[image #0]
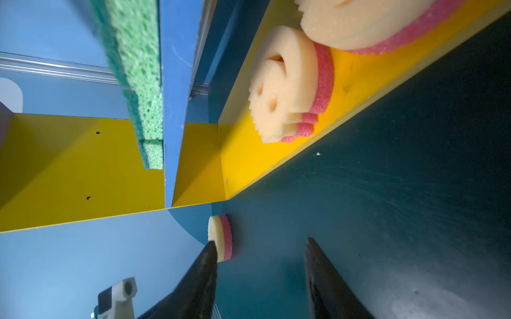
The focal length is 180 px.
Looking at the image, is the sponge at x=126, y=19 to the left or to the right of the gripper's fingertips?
left
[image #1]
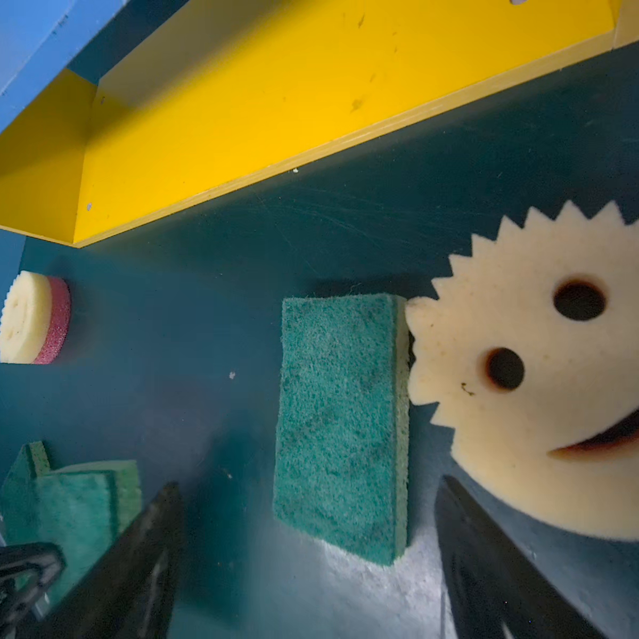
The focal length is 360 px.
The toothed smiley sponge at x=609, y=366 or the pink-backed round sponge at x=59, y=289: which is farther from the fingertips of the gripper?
the pink-backed round sponge
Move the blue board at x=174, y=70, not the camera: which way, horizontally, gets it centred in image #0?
right
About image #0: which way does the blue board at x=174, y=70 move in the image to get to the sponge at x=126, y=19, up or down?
up
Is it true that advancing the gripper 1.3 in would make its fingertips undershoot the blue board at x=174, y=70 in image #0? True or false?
false
